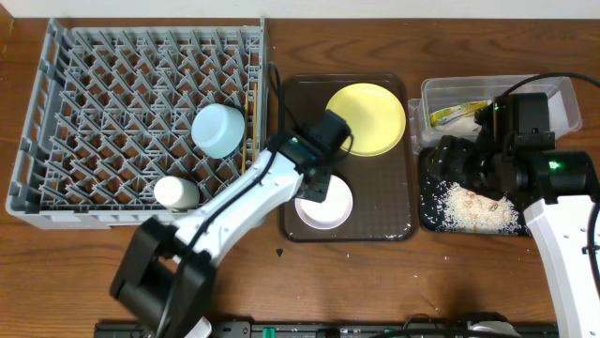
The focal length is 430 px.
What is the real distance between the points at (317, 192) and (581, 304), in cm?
42.0
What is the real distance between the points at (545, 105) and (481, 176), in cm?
12.7
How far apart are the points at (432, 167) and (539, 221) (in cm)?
21.3
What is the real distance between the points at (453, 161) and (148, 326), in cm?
46.4
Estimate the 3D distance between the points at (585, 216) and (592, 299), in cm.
8.4
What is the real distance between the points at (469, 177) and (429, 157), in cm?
10.3
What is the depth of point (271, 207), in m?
0.542
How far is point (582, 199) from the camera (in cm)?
45.0
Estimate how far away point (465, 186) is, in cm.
64.1
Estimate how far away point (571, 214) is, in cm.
44.4
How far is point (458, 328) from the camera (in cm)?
70.4
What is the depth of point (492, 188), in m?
0.599
